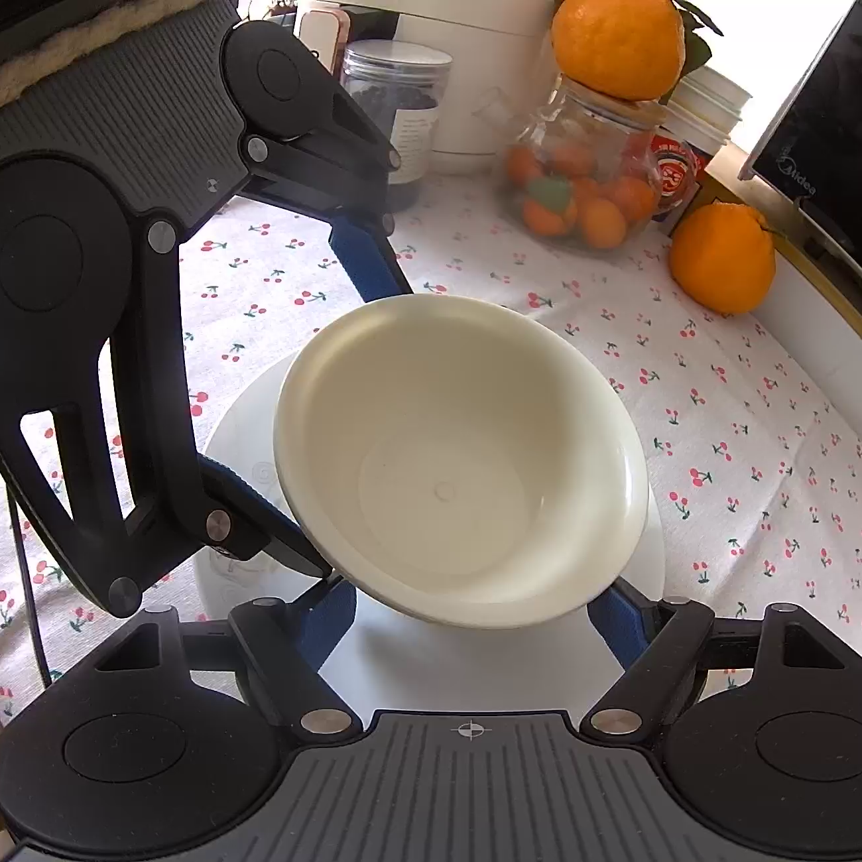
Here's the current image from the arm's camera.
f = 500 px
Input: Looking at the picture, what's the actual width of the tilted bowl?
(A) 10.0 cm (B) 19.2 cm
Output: (A)
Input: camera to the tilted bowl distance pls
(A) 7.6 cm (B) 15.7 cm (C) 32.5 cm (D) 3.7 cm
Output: (B)
